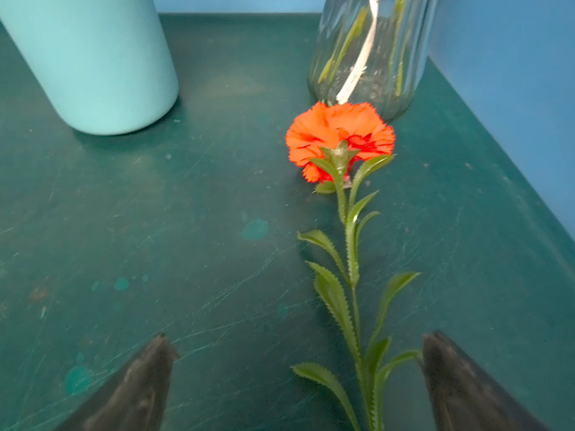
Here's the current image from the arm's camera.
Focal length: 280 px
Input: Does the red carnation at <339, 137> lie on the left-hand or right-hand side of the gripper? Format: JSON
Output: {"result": "right"}
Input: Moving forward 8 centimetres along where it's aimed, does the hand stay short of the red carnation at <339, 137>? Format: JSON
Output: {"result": true}
